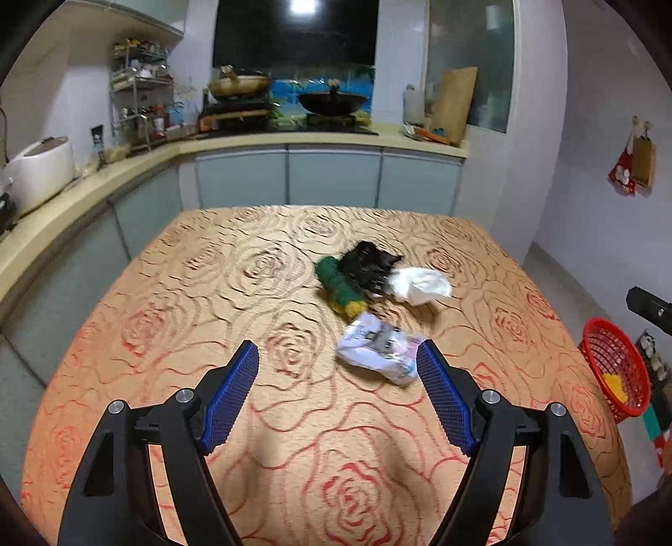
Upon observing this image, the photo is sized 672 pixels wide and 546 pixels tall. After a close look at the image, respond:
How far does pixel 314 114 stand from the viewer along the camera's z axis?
3.347 ft

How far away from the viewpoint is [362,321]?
22.6 centimetres

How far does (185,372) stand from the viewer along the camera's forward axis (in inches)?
7.64

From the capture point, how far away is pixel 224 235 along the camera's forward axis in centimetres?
39.5

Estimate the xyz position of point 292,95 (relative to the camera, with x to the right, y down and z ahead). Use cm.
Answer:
(-24.0, -100.1, 114.5)

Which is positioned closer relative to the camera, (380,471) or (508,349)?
(380,471)

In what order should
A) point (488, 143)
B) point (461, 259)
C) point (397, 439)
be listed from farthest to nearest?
point (488, 143), point (461, 259), point (397, 439)

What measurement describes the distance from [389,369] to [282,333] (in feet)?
0.362

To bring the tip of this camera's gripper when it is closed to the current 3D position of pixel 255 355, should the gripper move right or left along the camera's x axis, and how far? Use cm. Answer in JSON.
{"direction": "left", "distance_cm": 3.7}

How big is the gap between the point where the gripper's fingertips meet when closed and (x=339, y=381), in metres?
0.091

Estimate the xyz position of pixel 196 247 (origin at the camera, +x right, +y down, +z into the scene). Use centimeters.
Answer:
(-22.0, -5.0, 36.4)

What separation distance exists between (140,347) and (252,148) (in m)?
0.838

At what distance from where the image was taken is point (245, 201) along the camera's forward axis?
94.2 centimetres

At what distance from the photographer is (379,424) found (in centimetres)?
17.4

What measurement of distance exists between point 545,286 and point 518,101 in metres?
1.484

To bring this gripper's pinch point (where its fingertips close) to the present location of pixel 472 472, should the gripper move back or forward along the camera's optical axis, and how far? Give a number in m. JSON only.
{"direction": "back", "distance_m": 0.087}

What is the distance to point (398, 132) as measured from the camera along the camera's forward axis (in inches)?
48.57

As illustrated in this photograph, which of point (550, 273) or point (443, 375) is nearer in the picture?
point (443, 375)

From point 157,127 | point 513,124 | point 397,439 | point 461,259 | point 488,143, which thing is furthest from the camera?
point 157,127

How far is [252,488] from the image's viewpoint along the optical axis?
0.412ft

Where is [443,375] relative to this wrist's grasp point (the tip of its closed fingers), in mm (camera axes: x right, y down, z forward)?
(40, 1, -44)

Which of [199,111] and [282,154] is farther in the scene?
[199,111]

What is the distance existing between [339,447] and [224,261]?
277mm

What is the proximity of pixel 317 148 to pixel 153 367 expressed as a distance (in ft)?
2.913

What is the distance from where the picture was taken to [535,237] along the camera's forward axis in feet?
6.185

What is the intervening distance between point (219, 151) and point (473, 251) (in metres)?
0.894

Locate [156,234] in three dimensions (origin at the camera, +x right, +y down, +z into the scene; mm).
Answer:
(-586, -147, 692)
